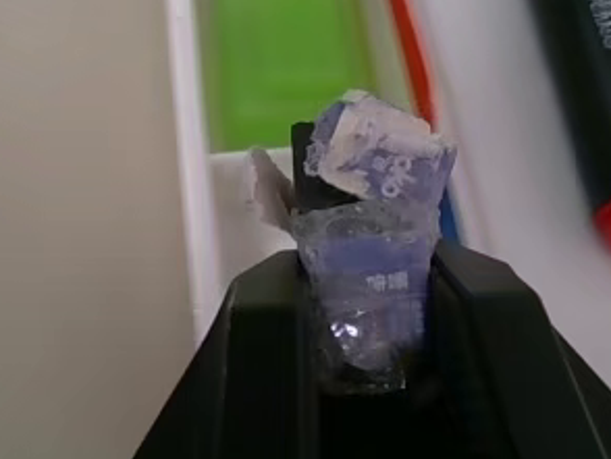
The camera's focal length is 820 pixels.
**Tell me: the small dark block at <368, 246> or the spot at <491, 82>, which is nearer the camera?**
the small dark block at <368, 246>

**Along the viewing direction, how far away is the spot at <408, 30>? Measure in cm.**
I'd estimate 14.7 cm.

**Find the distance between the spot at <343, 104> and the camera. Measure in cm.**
9.1 cm.

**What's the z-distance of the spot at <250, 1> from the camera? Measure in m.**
The spot at <250, 1> sits about 0.138 m away.

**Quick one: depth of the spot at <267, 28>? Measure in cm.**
The camera is 13.6 cm from the spot at <267, 28>.

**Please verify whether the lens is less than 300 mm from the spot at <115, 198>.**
Yes.

